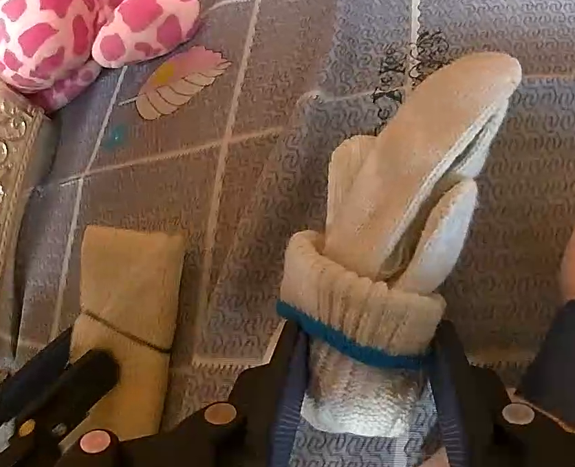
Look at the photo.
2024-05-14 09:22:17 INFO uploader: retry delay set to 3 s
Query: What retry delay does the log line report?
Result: The retry delay is 3 s.
Query: does the point at (178, 25) sit further than 100 millimetres away from the lens
Answer in JSON.
Result: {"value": true}
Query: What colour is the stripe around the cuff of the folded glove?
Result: The stripe is teal blue.
Query: Depth check: which is nearer the camera, the point at (532, 328) or the pink spotted plush seen at (54, 16)? Answer in JSON.
Result: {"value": "point at (532, 328)"}
Query: Do you think the point at (536, 269) or the point at (186, 216) is closer to the camera? Answer in JSON.
Result: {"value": "point at (536, 269)"}
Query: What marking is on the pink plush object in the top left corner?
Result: It is covered in darker pink spots.
Query: From the camera, how far is the point at (12, 242) in mm? Answer in JSON.
Result: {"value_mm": 228}
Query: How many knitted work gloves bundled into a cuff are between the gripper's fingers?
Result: At least one
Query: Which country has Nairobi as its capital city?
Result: Nairobi is the capital of Kenya.
